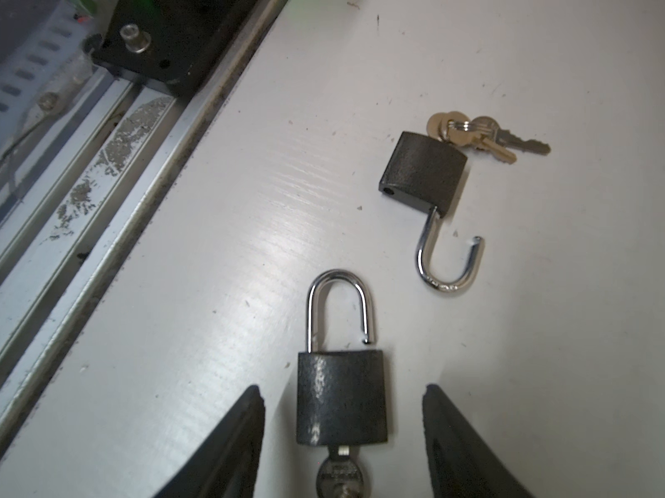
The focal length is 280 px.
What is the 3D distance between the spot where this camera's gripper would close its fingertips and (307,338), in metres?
0.028

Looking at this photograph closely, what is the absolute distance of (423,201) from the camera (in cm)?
11.9

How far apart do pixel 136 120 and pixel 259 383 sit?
5.66 inches

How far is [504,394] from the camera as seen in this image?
10.5 cm

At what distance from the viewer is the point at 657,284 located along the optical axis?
0.361 feet

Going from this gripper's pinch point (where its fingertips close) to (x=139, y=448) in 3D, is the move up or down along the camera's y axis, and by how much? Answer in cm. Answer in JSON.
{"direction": "down", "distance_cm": 2.4}

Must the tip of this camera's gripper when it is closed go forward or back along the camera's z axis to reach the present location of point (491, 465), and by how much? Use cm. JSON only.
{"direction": "back", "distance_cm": 3.1}

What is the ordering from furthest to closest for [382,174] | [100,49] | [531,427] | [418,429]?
[100,49] > [382,174] > [531,427] > [418,429]

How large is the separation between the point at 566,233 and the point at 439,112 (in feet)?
0.253

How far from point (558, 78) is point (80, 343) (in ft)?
0.852

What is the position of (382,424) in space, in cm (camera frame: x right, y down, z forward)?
(1.8, 5.8, 9.9)

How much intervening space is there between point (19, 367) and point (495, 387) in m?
0.193

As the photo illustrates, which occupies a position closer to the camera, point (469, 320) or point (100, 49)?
point (469, 320)

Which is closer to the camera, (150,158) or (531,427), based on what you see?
(531,427)

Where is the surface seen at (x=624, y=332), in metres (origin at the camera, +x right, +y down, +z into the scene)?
(0.116, 0.031, 0.107)

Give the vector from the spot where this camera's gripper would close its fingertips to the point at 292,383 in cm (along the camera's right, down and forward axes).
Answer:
(-1.8, 0.2, 1.8)

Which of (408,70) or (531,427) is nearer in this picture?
(531,427)

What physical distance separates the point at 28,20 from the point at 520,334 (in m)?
0.314

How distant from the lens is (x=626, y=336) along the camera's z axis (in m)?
0.106

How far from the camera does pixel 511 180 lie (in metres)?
0.128

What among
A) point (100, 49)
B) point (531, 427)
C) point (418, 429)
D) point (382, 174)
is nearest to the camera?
point (418, 429)

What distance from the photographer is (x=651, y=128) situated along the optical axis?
12.9 centimetres

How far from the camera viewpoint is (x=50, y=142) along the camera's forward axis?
0.151 metres

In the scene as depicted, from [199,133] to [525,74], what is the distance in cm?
17.6

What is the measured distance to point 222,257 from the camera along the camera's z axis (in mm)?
131

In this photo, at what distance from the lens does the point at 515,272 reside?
0.117m

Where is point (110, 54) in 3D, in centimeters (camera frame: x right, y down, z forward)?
(-11.9, -9.8, 15.4)
